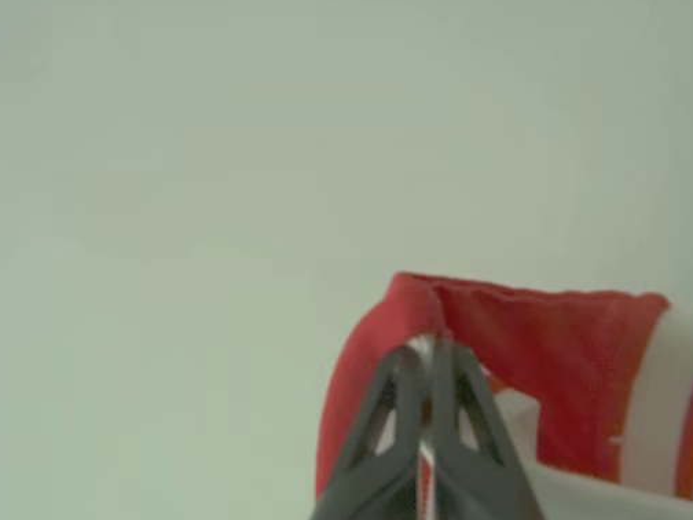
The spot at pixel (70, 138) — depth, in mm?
Depth: 659 mm.
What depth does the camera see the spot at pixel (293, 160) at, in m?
Close to 0.647 m.
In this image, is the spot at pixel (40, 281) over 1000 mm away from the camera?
No.
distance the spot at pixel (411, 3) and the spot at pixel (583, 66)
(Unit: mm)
~154 mm
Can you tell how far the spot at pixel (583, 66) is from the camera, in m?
It's 0.575 m away.
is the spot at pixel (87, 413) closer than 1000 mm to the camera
Yes.
